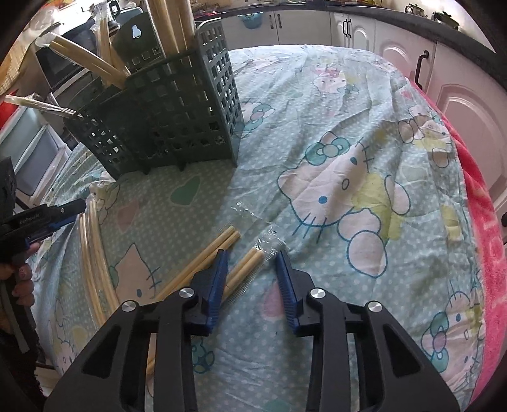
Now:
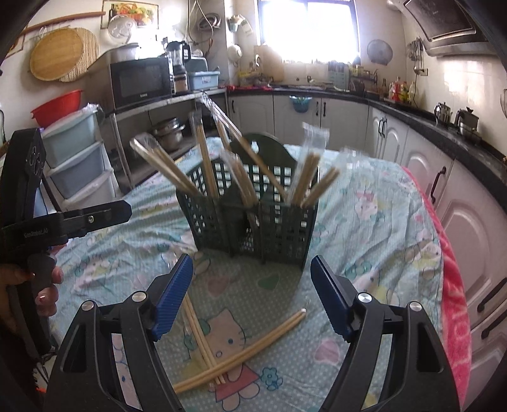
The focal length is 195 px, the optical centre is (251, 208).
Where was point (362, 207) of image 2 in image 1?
[324, 81]
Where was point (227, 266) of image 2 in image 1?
[137, 186]
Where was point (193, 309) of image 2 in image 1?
[103, 254]
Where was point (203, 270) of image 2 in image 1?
[113, 201]
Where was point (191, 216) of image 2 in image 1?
[89, 140]
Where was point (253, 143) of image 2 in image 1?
[134, 27]
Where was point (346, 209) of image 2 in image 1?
[301, 85]
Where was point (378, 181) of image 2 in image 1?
[344, 60]
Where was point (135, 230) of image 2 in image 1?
[69, 187]
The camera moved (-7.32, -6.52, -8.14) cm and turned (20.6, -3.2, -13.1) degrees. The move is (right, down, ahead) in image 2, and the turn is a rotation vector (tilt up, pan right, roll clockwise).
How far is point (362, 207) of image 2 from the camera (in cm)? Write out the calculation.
Same point in image 1: (324, 81)
Lens distortion: too large to triangulate
Depth ~ 35.3 cm
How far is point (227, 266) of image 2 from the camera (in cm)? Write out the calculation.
Same point in image 1: (137, 186)
Lens distortion: too large to triangulate
Depth ~ 26.7 cm
